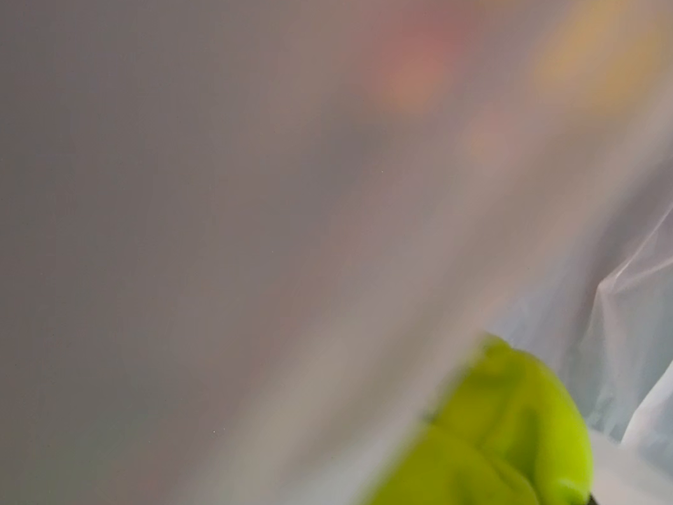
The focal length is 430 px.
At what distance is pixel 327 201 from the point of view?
191 millimetres

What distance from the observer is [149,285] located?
183 millimetres

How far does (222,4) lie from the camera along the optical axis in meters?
0.177

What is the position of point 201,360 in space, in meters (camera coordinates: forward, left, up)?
(0.189, 0.052, -0.042)

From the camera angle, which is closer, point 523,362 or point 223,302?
point 523,362

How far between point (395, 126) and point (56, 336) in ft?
0.486

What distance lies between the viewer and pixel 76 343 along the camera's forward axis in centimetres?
18.0

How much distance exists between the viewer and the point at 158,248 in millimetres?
182

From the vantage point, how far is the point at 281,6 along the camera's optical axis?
0.592 feet

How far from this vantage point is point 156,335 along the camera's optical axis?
0.185 metres

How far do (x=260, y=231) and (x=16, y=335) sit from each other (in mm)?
86

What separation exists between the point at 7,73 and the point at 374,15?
0.126 m

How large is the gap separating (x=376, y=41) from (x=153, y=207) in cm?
10.8

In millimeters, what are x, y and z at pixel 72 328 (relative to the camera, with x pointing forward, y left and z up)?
(180, 91, -27)

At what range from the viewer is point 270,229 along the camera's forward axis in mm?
188

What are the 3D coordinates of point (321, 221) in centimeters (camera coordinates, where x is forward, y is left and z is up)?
(19.1, 0.4, 1.2)

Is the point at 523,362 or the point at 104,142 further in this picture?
the point at 104,142

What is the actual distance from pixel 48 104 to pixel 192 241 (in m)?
0.058

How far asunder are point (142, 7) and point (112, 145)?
0.046 meters

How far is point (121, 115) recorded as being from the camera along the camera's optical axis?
0.175 m
